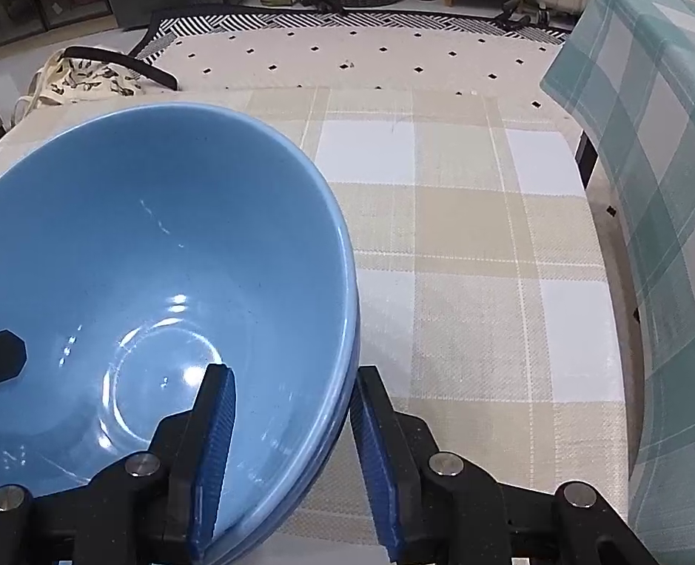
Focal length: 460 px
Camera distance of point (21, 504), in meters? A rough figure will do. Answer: Its depth is about 0.06 m.
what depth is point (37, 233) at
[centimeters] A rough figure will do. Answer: Roughly 16 cm from the viewpoint.
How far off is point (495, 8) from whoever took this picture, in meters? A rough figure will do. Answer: 1.31 m from the camera.
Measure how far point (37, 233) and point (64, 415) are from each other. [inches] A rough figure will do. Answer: Close to 3 in.
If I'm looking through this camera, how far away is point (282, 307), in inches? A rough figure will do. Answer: Close to 6 in.
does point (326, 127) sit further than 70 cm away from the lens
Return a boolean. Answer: false
